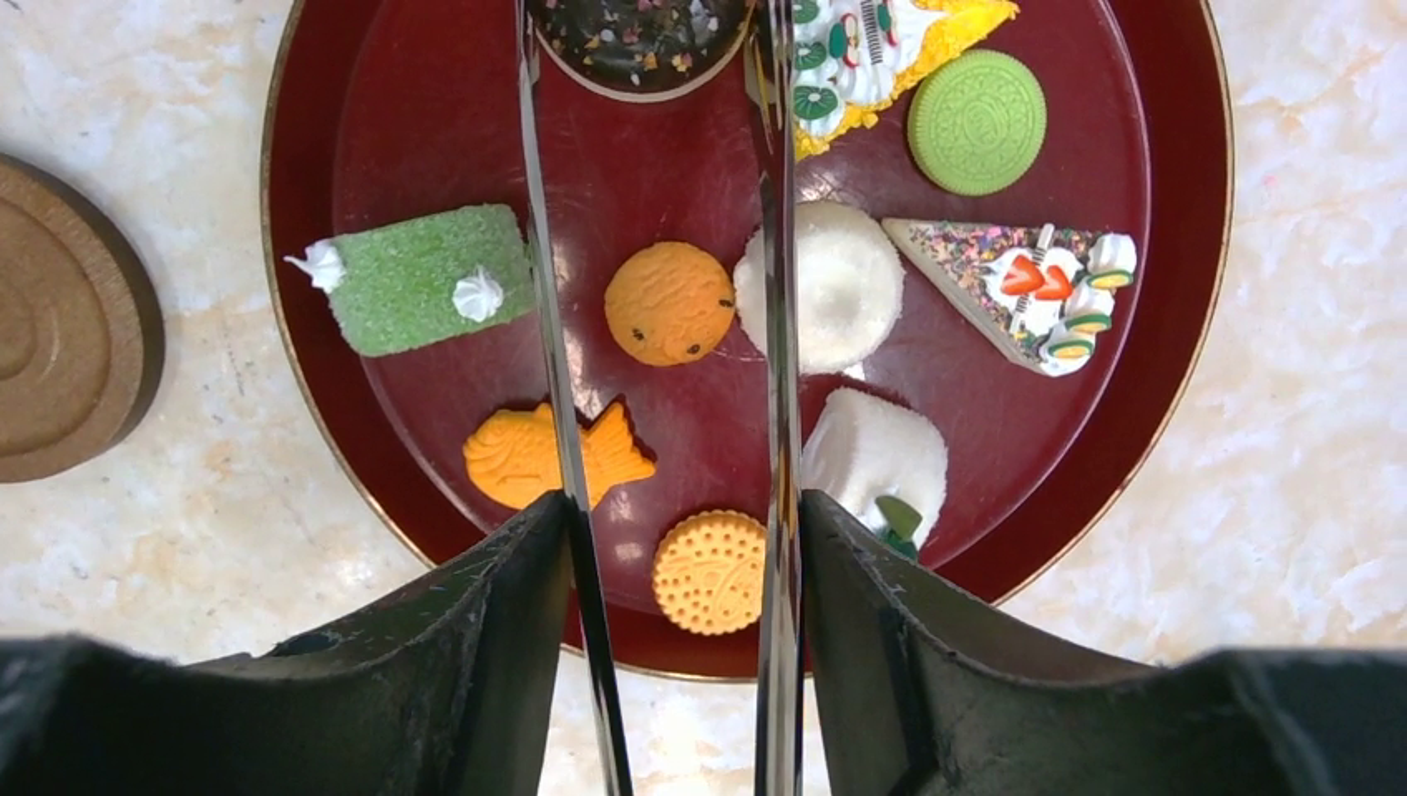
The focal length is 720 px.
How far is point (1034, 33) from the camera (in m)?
0.233
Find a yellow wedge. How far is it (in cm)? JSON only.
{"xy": [880, 50], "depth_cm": 19.5}
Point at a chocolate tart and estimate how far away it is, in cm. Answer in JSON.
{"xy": [639, 33], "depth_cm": 17.0}
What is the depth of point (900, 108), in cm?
23.6
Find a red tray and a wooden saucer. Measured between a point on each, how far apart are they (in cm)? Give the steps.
Red tray: pixel (415, 150), depth ≈ 22.9 cm
Wooden saucer: pixel (67, 324), depth ≈ 23.1 cm
Gap in the image plane ≈ 12.8 cm
Depth gap = 23.1 - 22.9 = 0.2 cm
Straight-line distance = sqrt(gap in the image plane^2 + depth gap^2) = sqrt(12.8^2 + 0.2^2) = 12.8 cm
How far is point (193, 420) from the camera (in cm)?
25.1
